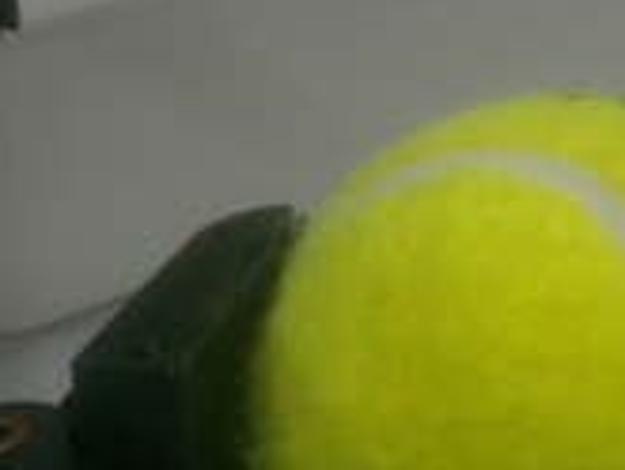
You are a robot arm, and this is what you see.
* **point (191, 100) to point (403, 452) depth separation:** 14.9 cm
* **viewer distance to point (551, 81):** 25.3 cm
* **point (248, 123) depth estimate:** 22.2 cm
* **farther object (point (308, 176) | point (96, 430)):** point (308, 176)
